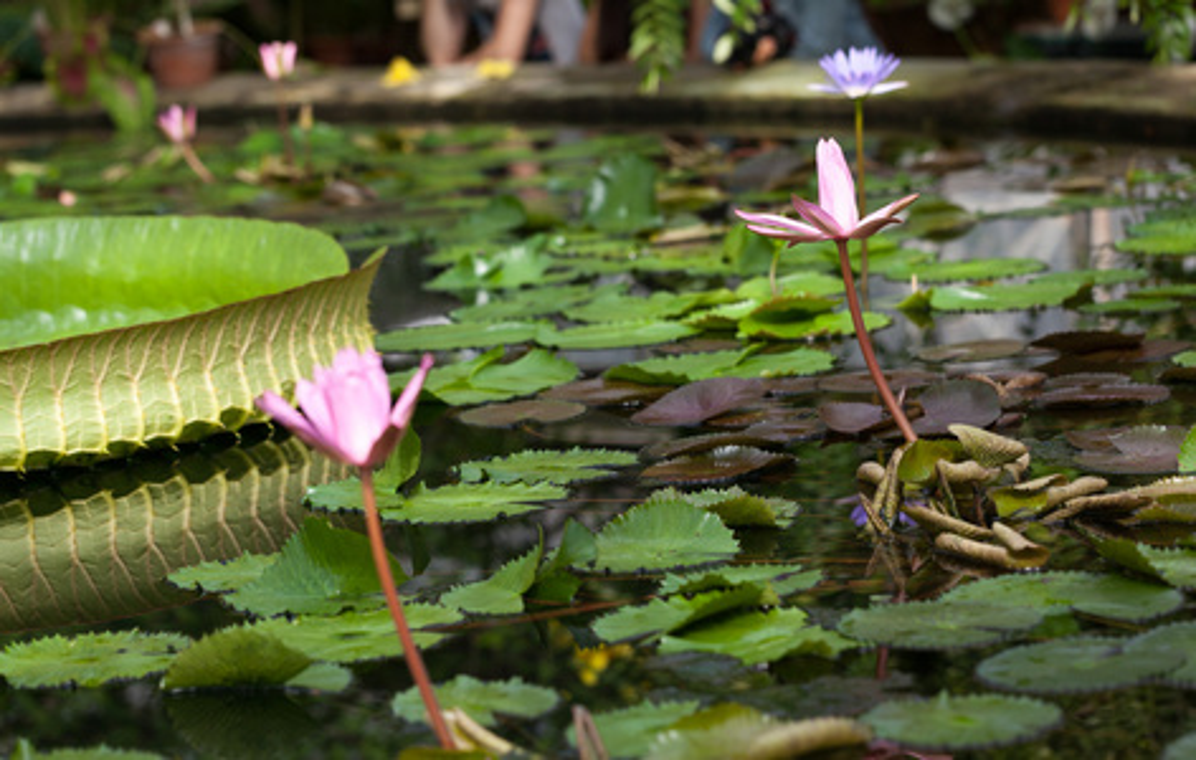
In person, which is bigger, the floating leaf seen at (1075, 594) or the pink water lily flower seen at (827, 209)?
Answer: The floating leaf, in real size.
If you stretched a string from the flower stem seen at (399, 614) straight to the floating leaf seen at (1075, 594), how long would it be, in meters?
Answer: About 0.57 m apart.
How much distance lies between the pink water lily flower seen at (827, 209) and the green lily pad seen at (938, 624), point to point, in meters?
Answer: I get 0.36 m.
